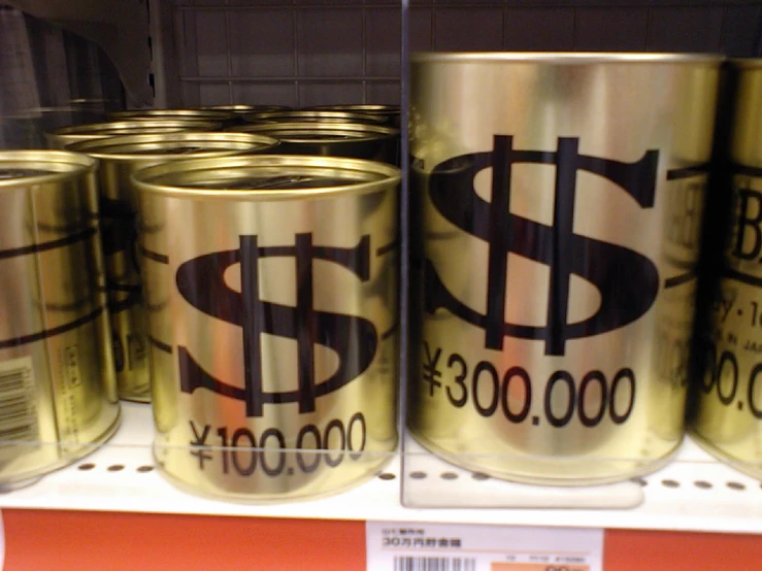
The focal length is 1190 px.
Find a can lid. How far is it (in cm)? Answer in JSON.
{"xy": [562, 58], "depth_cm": 37.7}
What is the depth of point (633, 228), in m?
0.396
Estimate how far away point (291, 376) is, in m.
0.402
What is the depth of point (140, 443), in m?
0.453
